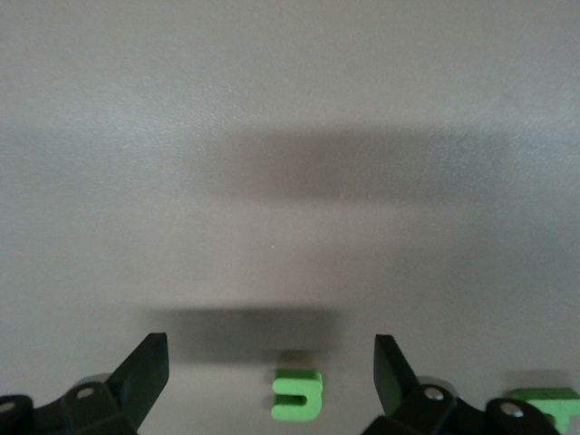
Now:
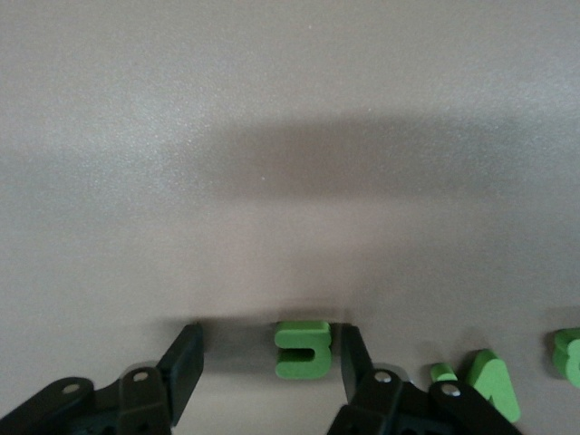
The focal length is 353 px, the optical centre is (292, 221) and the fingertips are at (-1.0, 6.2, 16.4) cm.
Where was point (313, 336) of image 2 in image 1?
[306, 385]
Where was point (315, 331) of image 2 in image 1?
[309, 380]
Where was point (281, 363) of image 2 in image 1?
[276, 406]
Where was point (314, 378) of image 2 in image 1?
[305, 421]
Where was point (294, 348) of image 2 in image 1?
[288, 394]
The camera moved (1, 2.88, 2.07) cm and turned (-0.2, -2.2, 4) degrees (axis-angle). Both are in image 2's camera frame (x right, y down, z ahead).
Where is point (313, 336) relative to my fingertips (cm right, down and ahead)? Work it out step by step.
Same point in image 1: (306, 385)
Lens distortion: small
With the camera's turn undone = (306, 385) rotated by (0.2, 2.2, -4) degrees = (331, 382)
Shift in y = 382 − 336 = 46 px
Pixels from centre = 382 − 221 = 161 px
Depth = (focal length × move down − pixels from centre × move ahead) / shift = (353 × 2.88 − 161 × 2.07) / 46 = (1016.64 − 333.27) / 46 = 683.37 / 46 = 14.9 cm
Right of the camera = (x − centre x) × depth / focal length = (313 − 292) × 14.9 / 353 = 0.9 cm
Down from the camera = (y − centre y) × depth / focal length = (336 − 221) × 14.9 / 353 = 4.9 cm
Offset = (right, down, depth) − fingertips = (0.9, 4.9, 14.9) − (-1.0, 6.2, 16.4) = (1.9, -1.3, -1.5) cm
Between the fingers? maybe
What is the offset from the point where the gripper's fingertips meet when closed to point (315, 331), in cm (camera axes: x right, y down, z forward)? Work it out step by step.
Same point in image 1: (309, 380)
Lens distortion: small
With the camera's turn undone = (309, 380) rotated by (0.2, 2.2, -4) degrees = (334, 377)
Shift in y = 377 − 331 = 46 px
Pixels from centre = 377 − 221 = 156 px
Depth = (focal length × move down − pixels from centre × move ahead) / shift = (353 × 2.88 − 156 × 2.07) / 46 = (1016.64 − 322.92) / 46 = 693.72 / 46 = 15.1 cm
Right of the camera = (x − centre x) × depth / focal length = (315 − 292) × 15.1 / 353 = 1.0 cm
Down from the camera = (y − centre y) × depth / focal length = (331 − 221) × 15.1 / 353 = 4.7 cm
Offset = (right, down, depth) − fingertips = (1.0, 4.7, 15.1) − (-1.0, 6.2, 16.4) = (2.0, -1.5, -1.3) cm
Between the fingers? maybe
